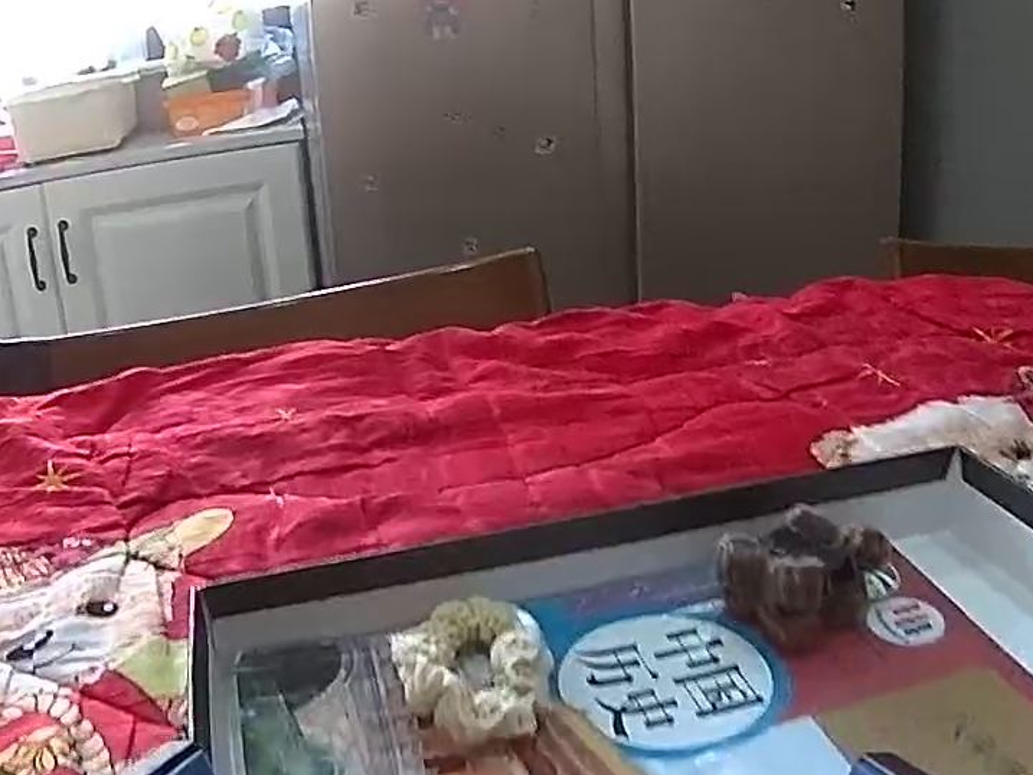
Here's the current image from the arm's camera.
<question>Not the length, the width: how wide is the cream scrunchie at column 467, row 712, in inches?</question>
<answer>roughly 1.8 inches</answer>
